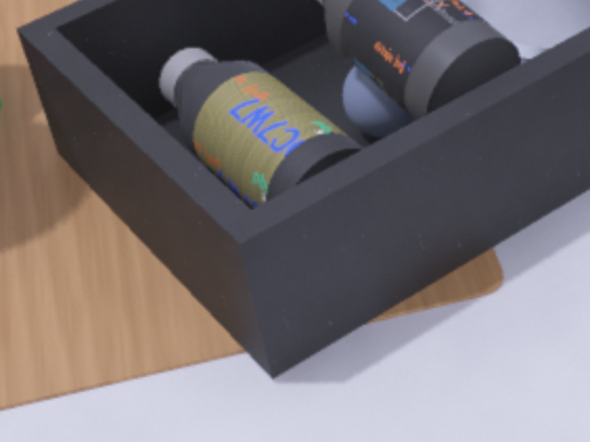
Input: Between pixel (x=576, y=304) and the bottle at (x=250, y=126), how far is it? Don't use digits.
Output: Sixteen centimetres
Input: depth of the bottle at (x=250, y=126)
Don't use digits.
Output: Sixty-one centimetres
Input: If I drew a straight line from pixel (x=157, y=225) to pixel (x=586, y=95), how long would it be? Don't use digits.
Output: Nineteen centimetres
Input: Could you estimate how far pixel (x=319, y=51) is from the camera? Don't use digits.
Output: Seventy-four centimetres
